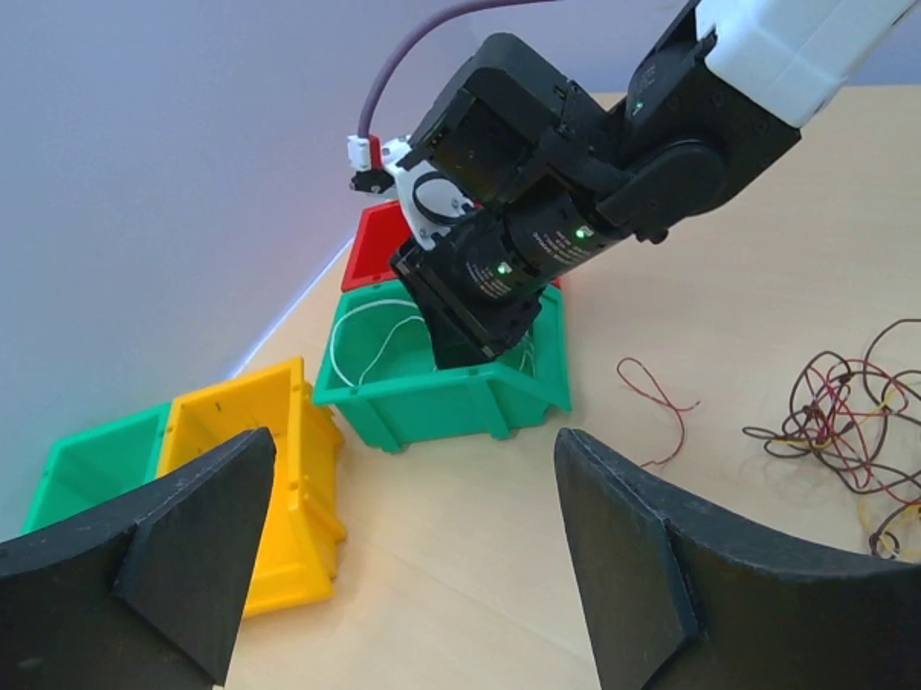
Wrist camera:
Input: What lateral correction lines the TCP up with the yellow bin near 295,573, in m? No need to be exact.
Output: Left 0.09 meters.
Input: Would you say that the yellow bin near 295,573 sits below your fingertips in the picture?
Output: Yes.
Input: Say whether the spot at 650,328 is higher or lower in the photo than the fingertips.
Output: Higher.
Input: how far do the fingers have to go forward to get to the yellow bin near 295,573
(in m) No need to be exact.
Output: Roughly 0.06 meters.
